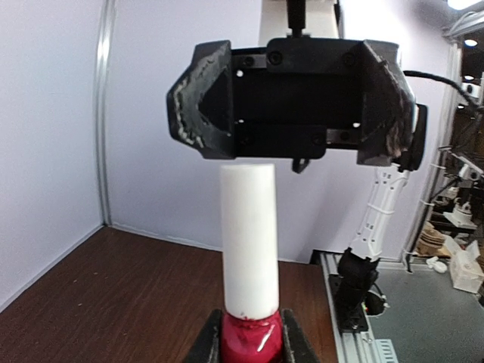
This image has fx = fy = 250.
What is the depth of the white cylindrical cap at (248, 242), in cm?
6.6
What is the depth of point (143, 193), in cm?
76.0
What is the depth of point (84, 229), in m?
0.686
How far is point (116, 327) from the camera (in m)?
0.405
